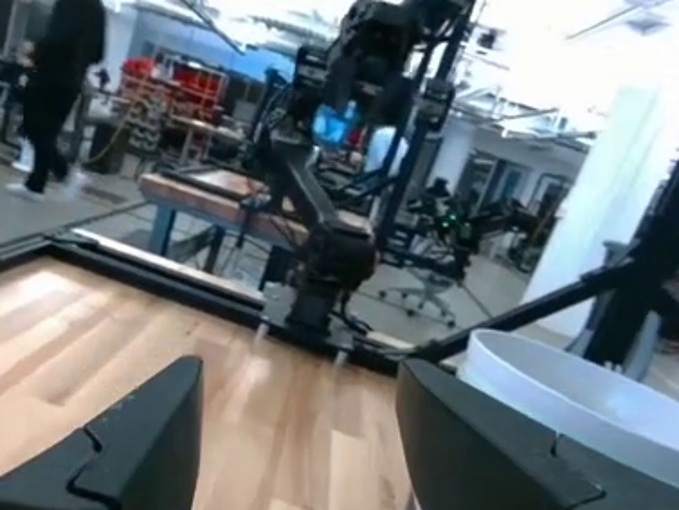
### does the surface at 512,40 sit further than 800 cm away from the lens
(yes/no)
no

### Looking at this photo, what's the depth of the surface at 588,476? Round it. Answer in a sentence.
From the viewpoint of this photo, the surface at 588,476 is 7 cm away.

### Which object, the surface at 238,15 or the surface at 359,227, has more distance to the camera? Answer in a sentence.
Depth comparison of the surface at 238,15 and the surface at 359,227: the farther is the surface at 238,15.

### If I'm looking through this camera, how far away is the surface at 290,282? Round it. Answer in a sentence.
The distance from the camera to the surface at 290,282 is 82 cm.

